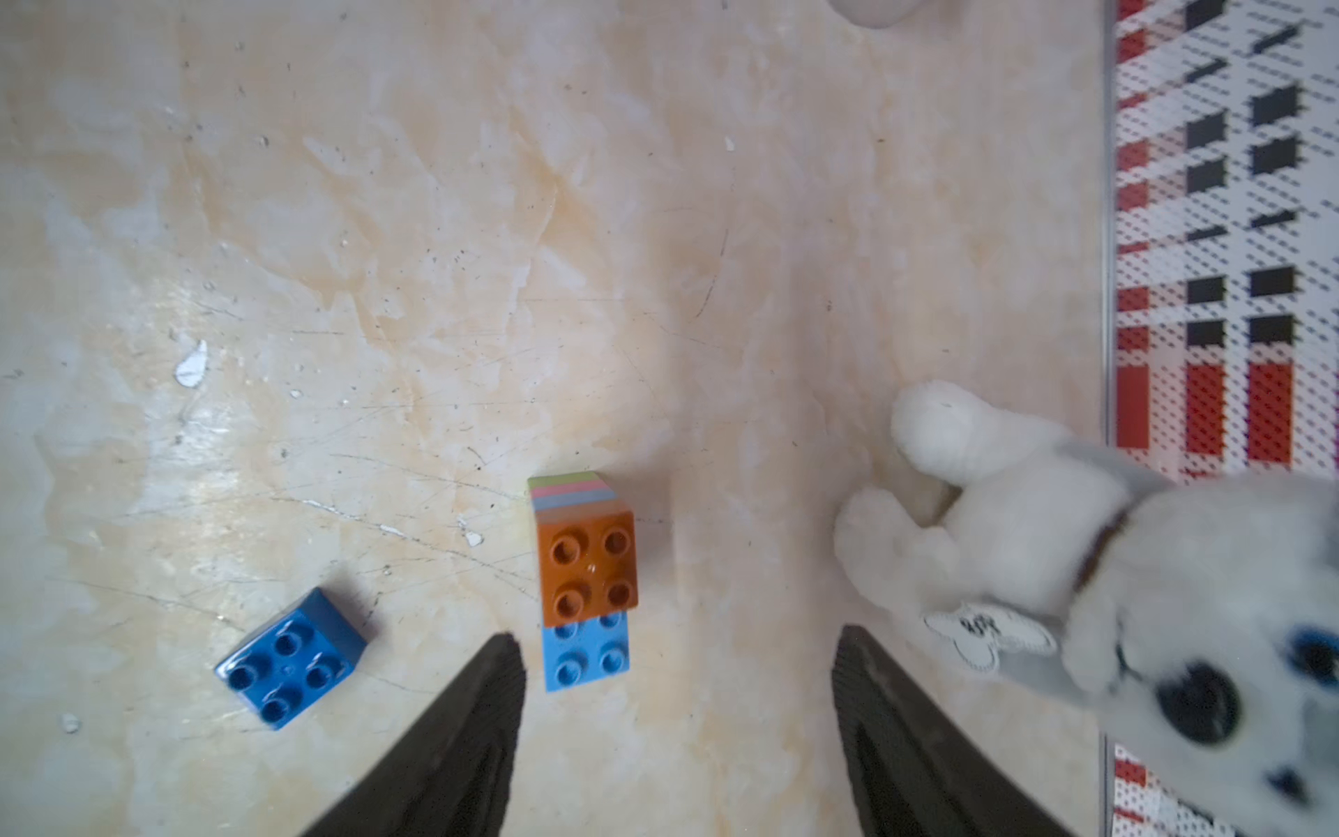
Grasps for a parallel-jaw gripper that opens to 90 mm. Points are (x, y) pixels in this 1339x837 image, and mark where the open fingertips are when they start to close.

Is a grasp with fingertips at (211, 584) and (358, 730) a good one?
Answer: Yes

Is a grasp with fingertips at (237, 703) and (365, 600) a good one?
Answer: Yes

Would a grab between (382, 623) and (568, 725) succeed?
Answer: No

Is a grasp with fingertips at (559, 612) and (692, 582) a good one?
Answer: No

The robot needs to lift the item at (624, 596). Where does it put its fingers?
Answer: [[500, 553], [644, 531]]

